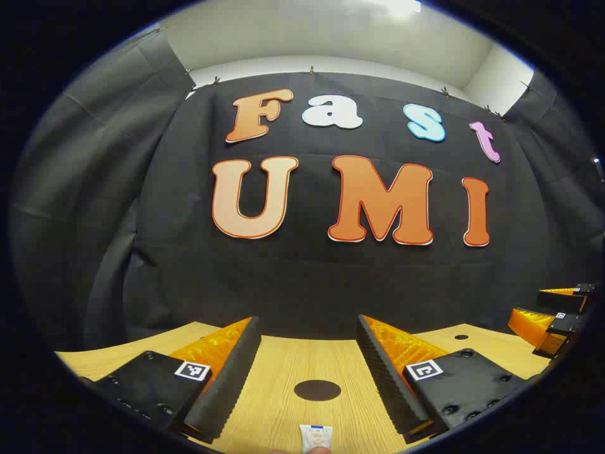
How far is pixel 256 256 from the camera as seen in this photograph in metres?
0.686

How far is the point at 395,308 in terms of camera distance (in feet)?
2.076

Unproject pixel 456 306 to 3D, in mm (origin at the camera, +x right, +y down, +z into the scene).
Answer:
(633, 365, 589)

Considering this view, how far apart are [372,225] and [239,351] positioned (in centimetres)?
65.0

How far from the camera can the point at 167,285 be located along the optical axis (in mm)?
616

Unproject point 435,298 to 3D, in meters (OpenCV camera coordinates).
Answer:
(0.498, 0.303, 0.595)

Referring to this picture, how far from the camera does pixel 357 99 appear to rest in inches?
28.42

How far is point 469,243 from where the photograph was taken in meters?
0.622

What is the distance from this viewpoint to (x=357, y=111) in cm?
71.5

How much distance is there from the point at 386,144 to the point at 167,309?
1151 millimetres

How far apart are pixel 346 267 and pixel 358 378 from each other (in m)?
0.425

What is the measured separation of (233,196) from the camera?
706mm

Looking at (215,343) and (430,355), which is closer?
(430,355)

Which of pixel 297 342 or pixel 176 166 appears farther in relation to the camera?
pixel 176 166

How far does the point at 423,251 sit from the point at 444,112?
863mm

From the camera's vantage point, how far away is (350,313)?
0.666 meters

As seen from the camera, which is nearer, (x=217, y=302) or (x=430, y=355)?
(x=430, y=355)
